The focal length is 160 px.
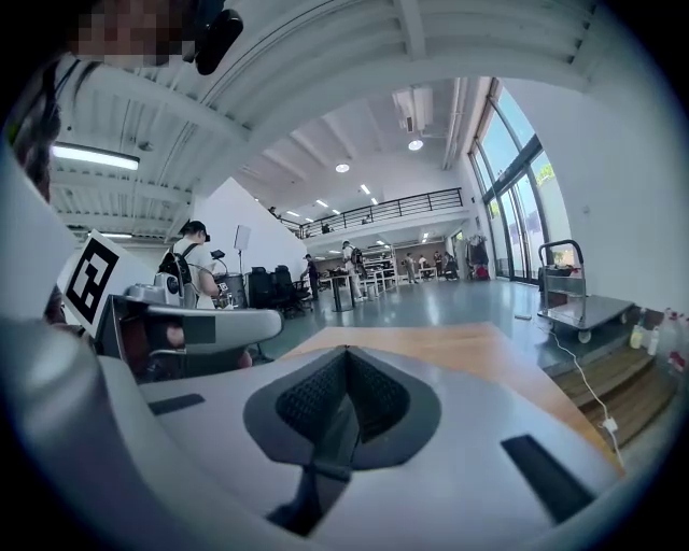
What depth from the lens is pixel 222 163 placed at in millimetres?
1600

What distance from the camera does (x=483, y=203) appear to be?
13.486 feet

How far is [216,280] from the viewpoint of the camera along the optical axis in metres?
2.415

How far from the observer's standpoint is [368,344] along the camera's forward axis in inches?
29.13

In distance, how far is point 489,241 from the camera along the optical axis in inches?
162.33

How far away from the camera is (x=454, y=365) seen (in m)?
0.462

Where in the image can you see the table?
(453, 345)
